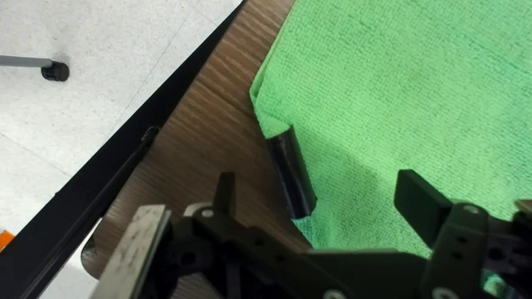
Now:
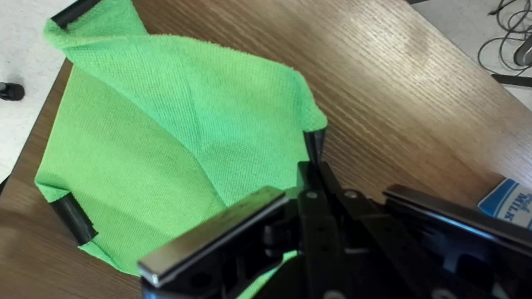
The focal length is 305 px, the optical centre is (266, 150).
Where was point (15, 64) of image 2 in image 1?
[62, 42]
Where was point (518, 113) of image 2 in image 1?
out of view
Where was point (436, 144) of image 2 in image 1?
out of view
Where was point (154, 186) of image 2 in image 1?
[407, 119]
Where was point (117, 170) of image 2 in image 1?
[359, 89]
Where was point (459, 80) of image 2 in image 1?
out of view
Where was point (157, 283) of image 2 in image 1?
on the gripper
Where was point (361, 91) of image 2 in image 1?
out of view
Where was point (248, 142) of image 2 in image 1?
out of view
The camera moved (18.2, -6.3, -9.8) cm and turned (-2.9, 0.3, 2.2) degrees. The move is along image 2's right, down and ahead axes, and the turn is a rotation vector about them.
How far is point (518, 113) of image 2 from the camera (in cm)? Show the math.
Same point in image 1: out of view, so can't triangulate
Depth by eye ≈ 27.7 cm
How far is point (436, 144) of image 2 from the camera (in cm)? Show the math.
Same point in image 1: out of view, so can't triangulate
Depth by eye ≈ 28.2 cm
